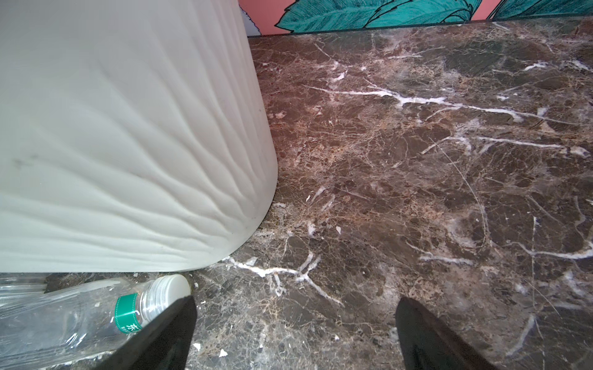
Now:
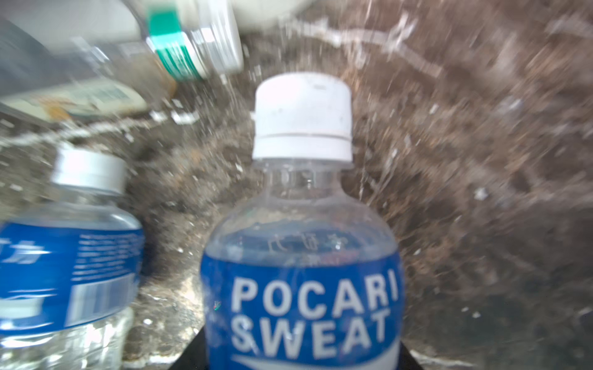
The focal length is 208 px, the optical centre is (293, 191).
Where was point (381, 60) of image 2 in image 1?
[295, 287]
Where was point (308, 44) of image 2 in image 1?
[241, 275]
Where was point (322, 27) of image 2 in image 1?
[252, 265]
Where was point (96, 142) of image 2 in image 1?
[76, 363]
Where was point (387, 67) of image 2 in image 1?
[300, 293]
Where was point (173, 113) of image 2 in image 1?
hidden
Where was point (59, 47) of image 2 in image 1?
[55, 331]
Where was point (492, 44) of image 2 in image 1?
[378, 276]
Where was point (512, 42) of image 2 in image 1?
[393, 274]
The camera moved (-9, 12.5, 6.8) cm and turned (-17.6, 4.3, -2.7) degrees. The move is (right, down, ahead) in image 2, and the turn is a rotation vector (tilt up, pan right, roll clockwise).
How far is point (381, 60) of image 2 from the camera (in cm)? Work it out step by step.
Same point in image 1: (295, 287)
Lens distortion: small, but non-square pixels can throw off triangulation
Depth ≈ 16.7 cm
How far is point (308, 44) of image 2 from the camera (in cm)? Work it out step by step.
Same point in image 1: (241, 275)
Lens distortion: small, but non-square pixels can throw off triangulation
Depth ≈ 17.1 cm
